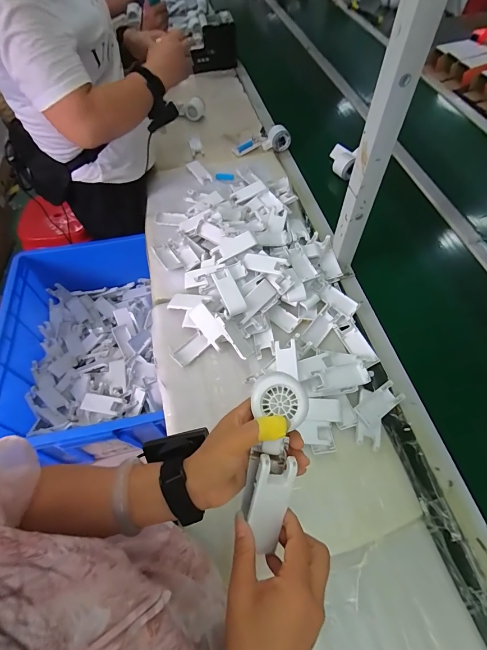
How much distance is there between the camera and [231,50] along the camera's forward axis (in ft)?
4.193

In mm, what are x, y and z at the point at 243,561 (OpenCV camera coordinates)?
(0, 210, 289)

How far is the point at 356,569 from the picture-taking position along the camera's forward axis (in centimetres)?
45.4

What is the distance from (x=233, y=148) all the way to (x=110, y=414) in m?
0.829

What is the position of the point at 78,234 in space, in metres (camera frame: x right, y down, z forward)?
(-0.611, -0.335, 1.200)

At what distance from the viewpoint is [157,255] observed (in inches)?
29.07

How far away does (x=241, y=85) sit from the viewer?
1220 millimetres

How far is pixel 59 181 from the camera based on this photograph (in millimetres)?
806

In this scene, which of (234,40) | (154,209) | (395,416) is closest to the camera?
(395,416)

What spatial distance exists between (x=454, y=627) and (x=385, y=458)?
209mm

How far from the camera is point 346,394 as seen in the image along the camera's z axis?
1.860 feet

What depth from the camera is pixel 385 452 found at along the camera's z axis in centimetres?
52.0

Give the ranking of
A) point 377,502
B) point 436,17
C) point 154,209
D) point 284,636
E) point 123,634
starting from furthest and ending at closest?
point 154,209, point 377,502, point 436,17, point 284,636, point 123,634

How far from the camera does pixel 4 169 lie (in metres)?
1.835

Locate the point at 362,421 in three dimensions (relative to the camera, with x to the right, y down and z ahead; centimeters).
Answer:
(19.6, 15.9, 53.5)

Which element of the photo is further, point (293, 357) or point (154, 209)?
point (154, 209)

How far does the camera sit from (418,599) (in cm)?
43.5

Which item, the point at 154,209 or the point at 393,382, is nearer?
the point at 393,382

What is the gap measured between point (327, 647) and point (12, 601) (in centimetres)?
42.1

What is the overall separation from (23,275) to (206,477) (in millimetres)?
813

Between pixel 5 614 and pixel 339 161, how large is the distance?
103.3 cm

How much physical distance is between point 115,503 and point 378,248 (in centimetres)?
77.0

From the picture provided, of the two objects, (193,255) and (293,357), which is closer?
(293,357)
